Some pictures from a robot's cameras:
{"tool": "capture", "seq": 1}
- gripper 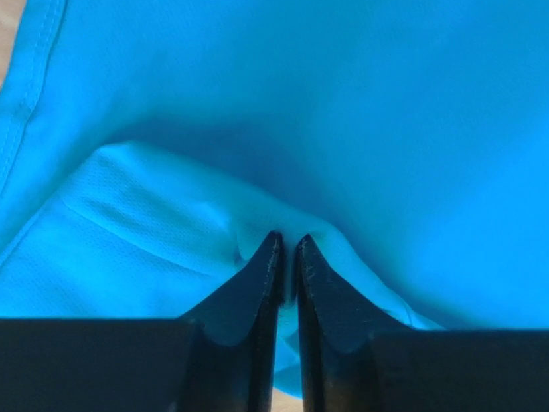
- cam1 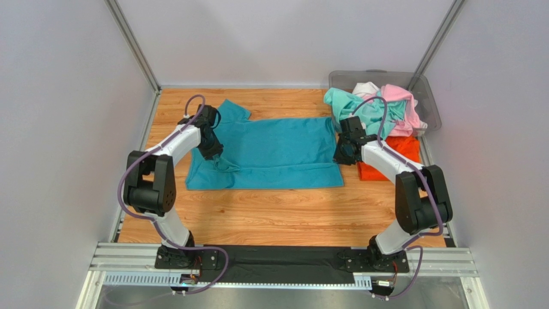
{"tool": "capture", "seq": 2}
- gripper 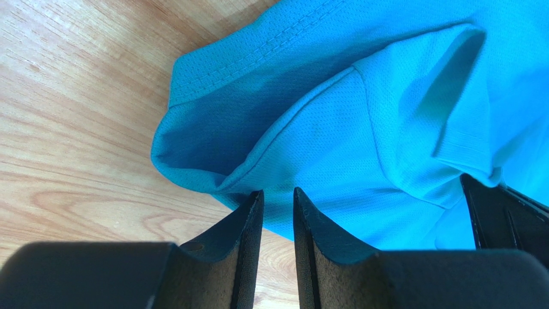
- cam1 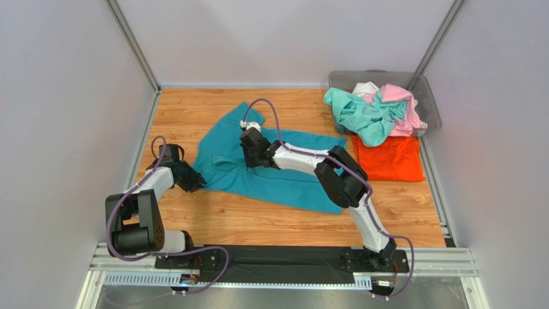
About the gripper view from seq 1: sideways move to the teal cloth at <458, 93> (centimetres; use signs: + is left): -7
